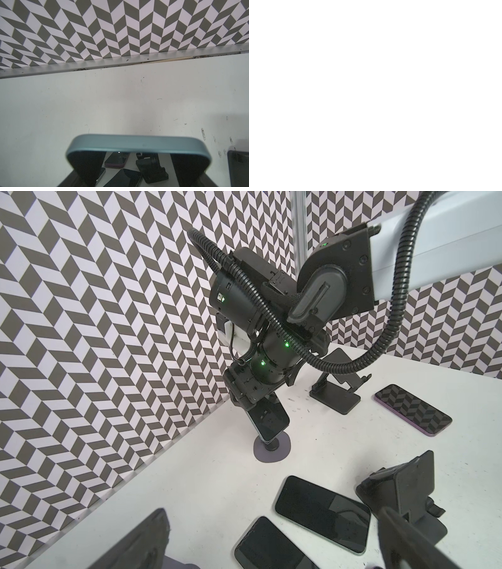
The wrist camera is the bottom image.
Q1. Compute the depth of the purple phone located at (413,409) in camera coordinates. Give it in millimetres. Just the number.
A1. 434

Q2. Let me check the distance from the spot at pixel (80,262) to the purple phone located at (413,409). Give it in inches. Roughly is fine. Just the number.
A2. 26

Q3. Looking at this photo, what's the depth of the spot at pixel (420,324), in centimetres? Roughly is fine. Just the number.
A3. 58

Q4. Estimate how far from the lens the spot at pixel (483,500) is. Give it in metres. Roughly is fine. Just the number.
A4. 0.28

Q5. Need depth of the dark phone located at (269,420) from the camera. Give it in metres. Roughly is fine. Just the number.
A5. 0.41

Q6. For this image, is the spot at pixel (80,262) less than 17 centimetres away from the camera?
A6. no

